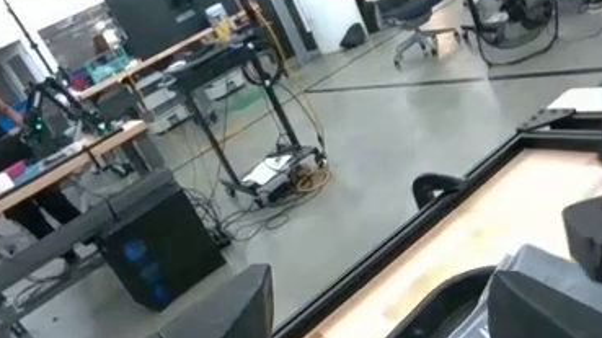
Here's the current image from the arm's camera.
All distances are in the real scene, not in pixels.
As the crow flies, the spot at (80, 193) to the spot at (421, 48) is 3.36 m.
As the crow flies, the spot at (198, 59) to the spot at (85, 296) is 1.69 m.
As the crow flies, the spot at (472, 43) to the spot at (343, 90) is 1.25 m.
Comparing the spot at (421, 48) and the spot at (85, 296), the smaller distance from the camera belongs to the spot at (85, 296).
